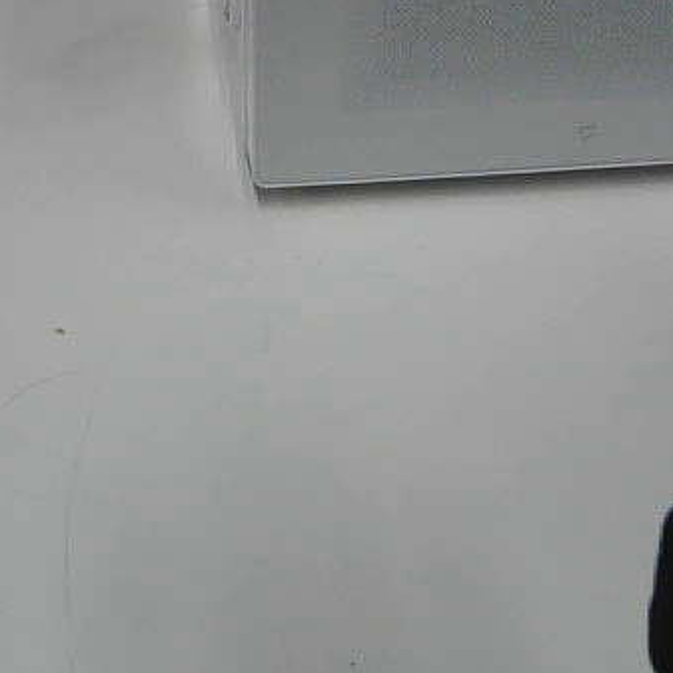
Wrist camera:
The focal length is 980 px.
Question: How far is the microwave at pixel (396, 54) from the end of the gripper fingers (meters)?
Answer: 0.404 meters.

